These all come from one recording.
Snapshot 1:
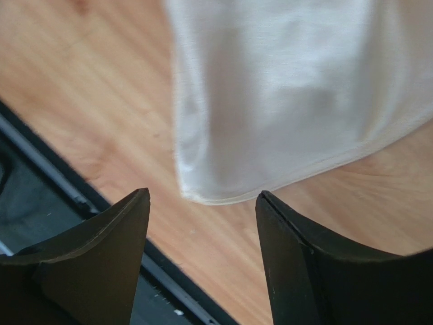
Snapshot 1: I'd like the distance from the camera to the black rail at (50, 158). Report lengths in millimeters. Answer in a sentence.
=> The black rail at (50, 158) is at a depth of 249 mm.
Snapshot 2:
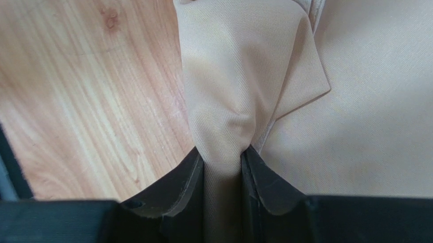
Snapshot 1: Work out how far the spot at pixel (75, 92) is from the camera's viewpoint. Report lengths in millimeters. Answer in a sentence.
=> The range from the camera to the spot at pixel (75, 92) is 213 mm.
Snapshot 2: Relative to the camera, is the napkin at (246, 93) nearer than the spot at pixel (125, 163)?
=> Yes.
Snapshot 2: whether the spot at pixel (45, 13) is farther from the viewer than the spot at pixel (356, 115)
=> Yes.
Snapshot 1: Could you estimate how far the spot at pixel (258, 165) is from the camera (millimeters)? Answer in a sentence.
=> From where the picture was taken, the spot at pixel (258, 165) is about 186 mm away.
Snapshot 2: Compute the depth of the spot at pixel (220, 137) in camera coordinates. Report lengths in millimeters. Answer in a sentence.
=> The distance between the camera and the spot at pixel (220, 137) comes out to 118 mm.
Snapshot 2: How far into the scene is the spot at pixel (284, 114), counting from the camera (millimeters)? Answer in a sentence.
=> The spot at pixel (284, 114) sits 147 mm from the camera.
